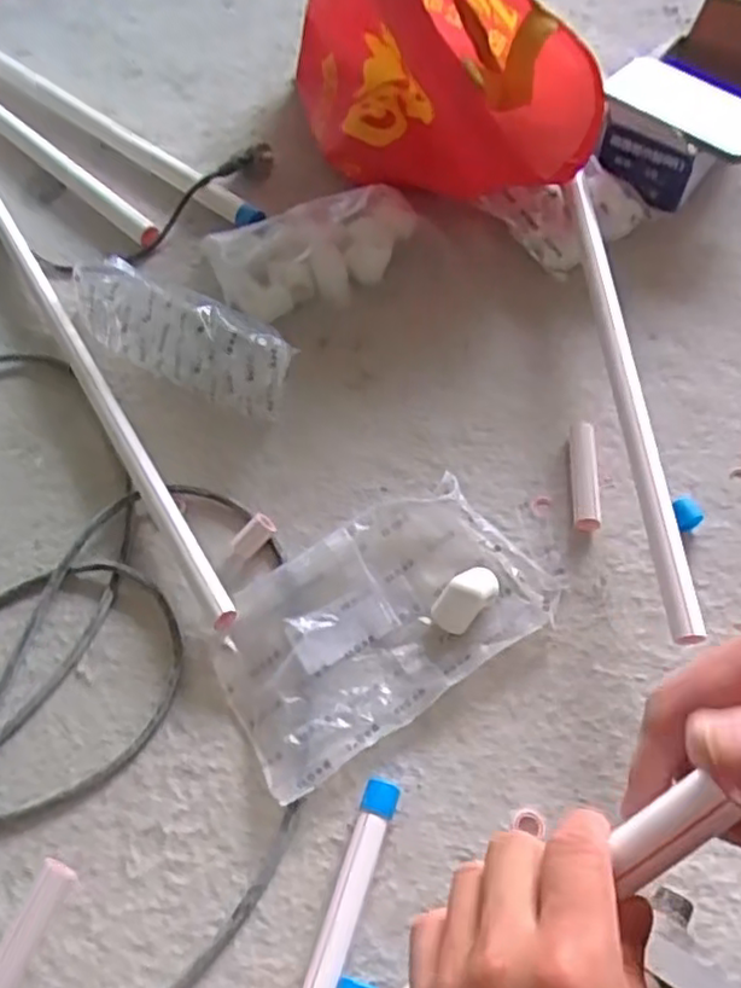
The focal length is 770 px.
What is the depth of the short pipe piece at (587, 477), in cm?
62.0
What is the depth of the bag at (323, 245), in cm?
75.0
